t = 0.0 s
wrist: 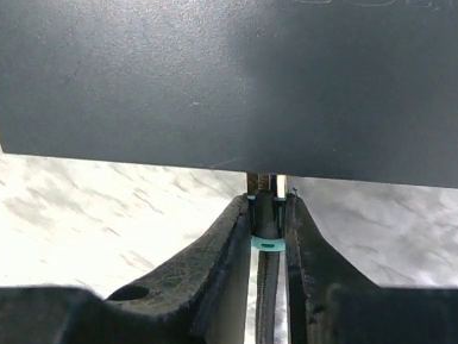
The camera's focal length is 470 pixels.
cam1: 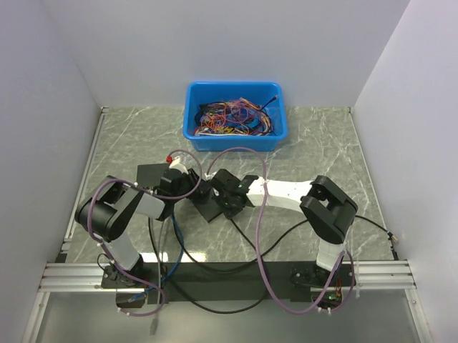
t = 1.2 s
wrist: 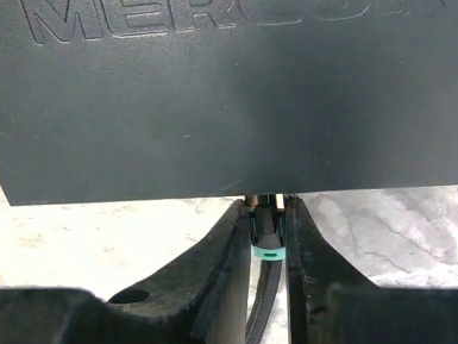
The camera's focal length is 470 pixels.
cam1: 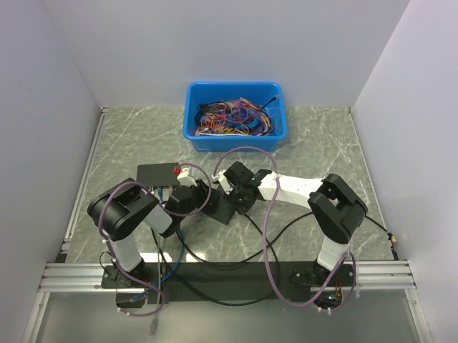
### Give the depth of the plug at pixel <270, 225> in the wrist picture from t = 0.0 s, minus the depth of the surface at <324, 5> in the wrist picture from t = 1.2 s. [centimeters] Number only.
5.1

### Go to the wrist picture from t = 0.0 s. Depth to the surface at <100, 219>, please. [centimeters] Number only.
17.4

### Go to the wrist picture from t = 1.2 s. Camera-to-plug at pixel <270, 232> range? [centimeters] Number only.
14.2

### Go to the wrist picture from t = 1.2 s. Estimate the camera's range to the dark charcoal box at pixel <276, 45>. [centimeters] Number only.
10.1

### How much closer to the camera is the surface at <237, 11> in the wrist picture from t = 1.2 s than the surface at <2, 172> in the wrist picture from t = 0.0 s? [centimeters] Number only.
7.3

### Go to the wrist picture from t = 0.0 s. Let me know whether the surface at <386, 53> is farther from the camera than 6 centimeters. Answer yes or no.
Yes

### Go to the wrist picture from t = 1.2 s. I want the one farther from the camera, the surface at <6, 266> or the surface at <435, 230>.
surface at <6, 266>

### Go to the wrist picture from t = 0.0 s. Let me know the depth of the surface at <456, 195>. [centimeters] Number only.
14.1

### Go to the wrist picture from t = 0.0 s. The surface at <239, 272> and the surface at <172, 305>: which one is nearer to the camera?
surface at <172, 305>

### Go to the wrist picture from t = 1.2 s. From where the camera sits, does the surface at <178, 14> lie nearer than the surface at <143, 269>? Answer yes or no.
Yes

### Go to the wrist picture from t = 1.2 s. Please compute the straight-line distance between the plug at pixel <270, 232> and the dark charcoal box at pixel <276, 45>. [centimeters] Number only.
6.2

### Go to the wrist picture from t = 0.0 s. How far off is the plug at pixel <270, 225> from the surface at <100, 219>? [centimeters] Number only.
6.5

